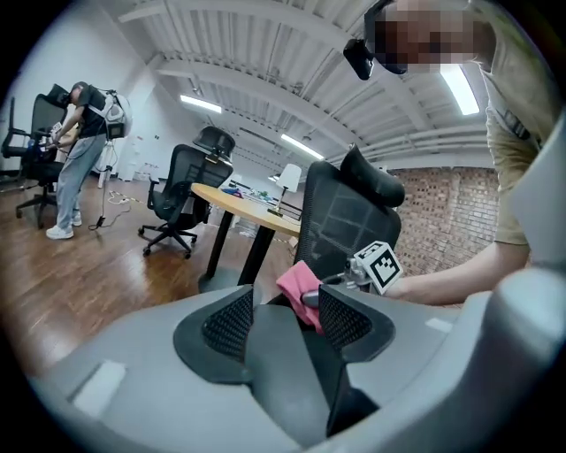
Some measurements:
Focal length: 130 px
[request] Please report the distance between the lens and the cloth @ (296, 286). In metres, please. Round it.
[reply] 0.23 m
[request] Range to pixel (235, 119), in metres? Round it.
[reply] 3.45 m
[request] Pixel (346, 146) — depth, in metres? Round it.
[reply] 2.54 m
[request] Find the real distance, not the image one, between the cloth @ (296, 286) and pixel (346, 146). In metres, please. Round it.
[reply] 3.21 m
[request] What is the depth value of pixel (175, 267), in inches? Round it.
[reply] 36 in
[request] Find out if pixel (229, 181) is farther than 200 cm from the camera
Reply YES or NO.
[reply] YES
